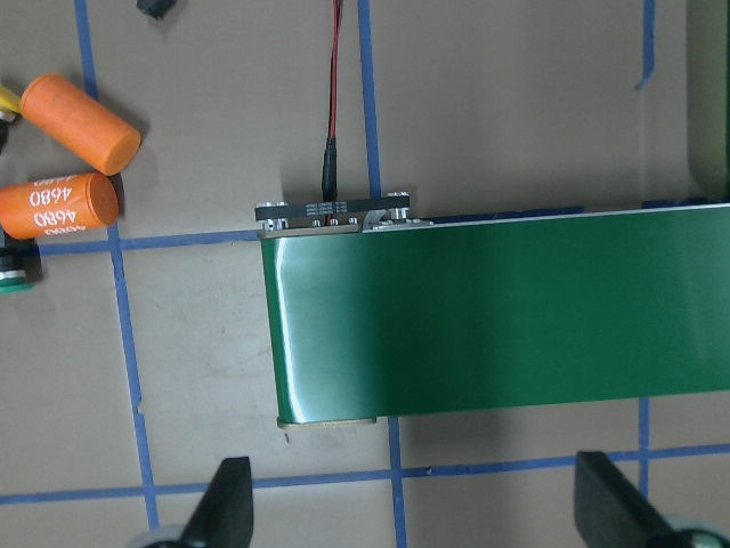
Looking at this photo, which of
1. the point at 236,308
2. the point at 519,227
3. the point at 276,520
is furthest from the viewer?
the point at 276,520

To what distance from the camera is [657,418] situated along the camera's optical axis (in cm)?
51.2

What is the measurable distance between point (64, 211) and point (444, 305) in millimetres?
320

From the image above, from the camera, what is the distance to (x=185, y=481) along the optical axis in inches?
20.29

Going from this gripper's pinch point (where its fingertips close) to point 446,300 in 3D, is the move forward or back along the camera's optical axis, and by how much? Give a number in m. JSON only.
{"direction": "forward", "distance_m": 0.256}

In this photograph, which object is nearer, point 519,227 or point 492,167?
point 519,227

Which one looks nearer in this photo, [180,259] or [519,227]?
[519,227]

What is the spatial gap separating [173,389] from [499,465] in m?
0.321

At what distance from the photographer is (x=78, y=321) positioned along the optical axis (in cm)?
49.1

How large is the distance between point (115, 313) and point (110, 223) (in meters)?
0.086

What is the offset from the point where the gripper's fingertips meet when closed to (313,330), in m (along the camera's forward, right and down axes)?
(0.258, -0.056, -0.014)

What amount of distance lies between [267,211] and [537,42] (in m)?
0.276

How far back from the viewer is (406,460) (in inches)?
20.29

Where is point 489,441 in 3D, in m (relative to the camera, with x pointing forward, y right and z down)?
(0.513, 0.118, 0.160)

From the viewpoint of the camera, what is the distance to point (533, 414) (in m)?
0.510

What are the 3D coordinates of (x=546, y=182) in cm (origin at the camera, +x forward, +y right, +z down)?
(47.6, 16.1, -8.5)

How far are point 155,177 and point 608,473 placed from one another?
446 mm

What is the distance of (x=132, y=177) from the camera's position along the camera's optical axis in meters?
0.474

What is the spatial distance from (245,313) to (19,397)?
0.761 ft

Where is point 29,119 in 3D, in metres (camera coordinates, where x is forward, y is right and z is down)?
(0.435, -0.280, -0.130)

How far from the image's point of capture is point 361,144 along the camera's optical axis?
46.8 centimetres

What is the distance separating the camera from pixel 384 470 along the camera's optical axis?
1.693ft

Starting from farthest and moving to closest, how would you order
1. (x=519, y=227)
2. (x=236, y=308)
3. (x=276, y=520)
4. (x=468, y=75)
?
(x=276, y=520)
(x=236, y=308)
(x=468, y=75)
(x=519, y=227)

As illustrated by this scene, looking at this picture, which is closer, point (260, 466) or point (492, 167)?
point (492, 167)

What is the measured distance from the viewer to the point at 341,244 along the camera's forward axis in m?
0.408

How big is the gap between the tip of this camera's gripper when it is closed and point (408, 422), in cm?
36.0

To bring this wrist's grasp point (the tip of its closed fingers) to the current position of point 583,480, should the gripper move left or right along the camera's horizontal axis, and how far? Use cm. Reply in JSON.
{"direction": "right", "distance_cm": 4.4}
